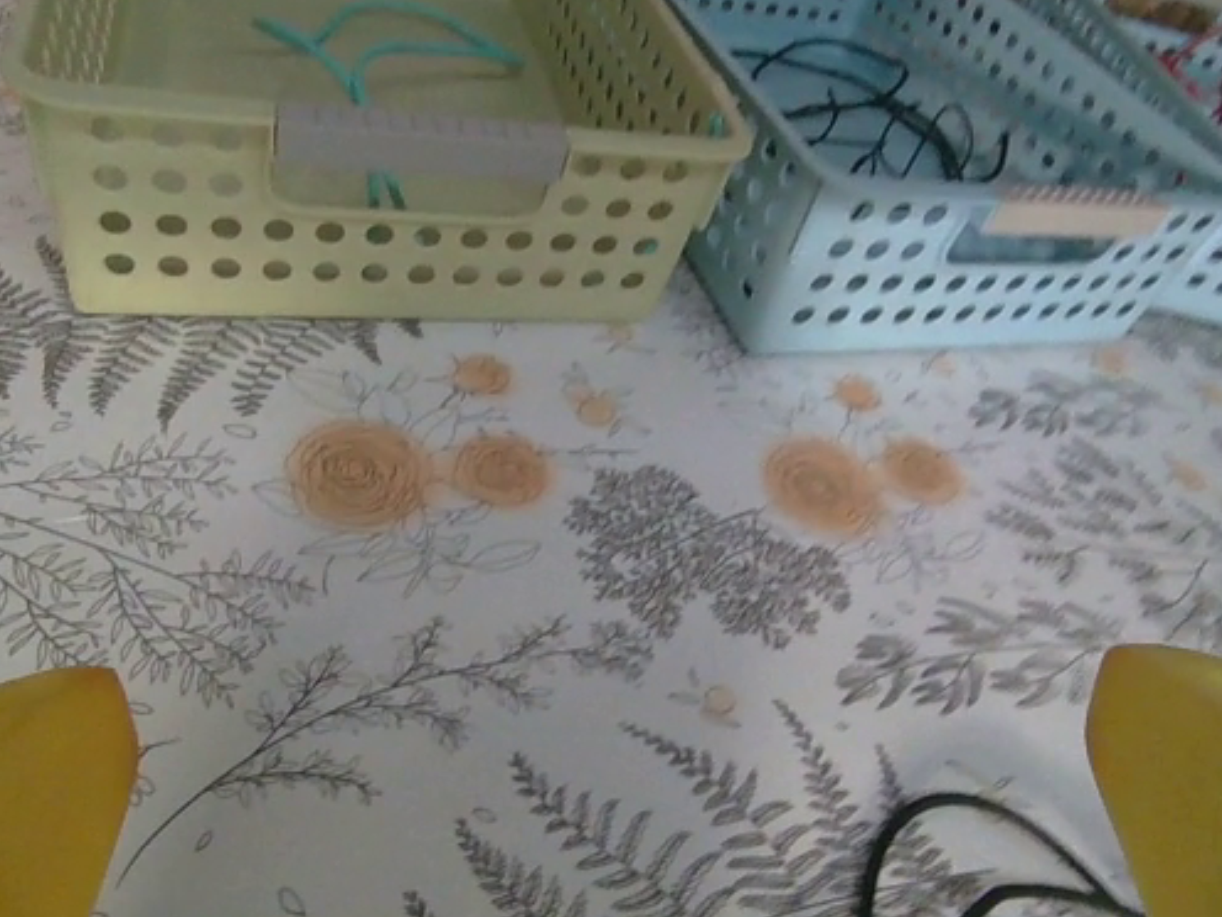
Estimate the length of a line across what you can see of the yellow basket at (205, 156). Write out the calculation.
Real size ≈ 20.9 cm
Edge pixels: (9, 39), (703, 60)
Size in pixels = √((703 - 9)² + (60 - 39)²) = 694 px
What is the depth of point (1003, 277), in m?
0.355
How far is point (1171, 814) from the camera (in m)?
0.081
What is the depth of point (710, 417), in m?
0.324
